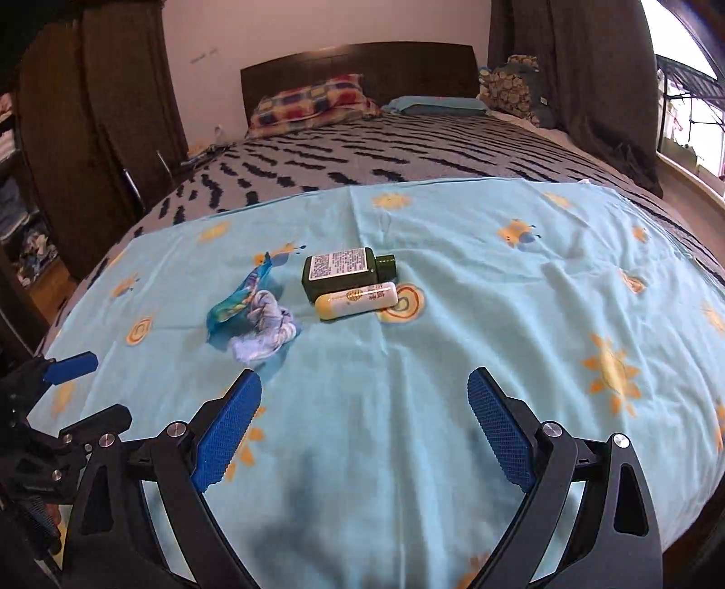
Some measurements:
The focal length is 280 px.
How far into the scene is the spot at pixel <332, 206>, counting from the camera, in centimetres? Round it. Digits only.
39

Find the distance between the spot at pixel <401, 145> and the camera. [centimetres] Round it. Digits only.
67

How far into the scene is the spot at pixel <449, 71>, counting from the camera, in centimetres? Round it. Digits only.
125

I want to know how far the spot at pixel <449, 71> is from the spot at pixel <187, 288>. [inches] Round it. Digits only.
73

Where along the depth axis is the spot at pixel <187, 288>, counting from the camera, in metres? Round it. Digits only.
0.30

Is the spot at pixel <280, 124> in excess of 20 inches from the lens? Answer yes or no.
Yes

